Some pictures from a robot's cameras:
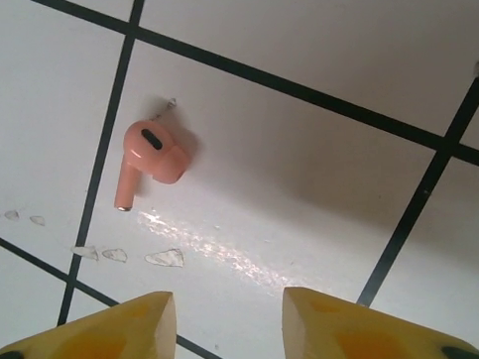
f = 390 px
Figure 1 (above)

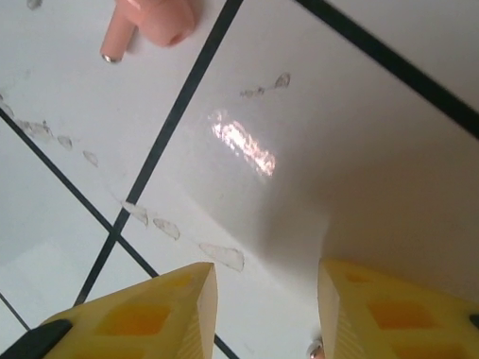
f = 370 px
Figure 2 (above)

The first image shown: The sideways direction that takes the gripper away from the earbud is right.
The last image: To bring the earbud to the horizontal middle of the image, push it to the right.
